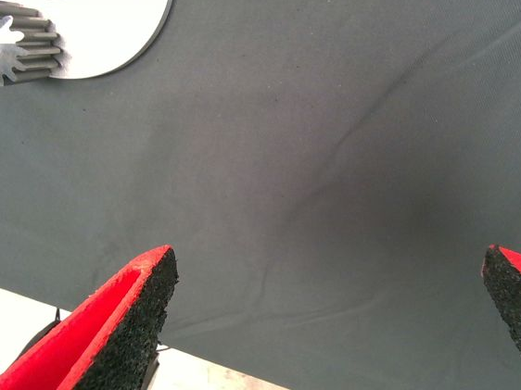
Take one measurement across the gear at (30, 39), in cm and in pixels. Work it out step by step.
Actual span ~ 3.8 cm
Edges: (30, 8), (30, 80)
Span in the image = 80 - 8 = 72 px
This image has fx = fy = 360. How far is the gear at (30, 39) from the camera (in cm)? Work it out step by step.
Distance = focal length * actual span / span in the image = 360 * 3.8 / 72 = 19.0 cm
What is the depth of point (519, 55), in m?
0.201
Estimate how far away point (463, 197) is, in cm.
23.3
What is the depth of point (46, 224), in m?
0.250
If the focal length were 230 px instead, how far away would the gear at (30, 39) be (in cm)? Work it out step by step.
Distance = focal length * actual span / span in the image = 230 * 3.8 / 72 = 12.1 cm
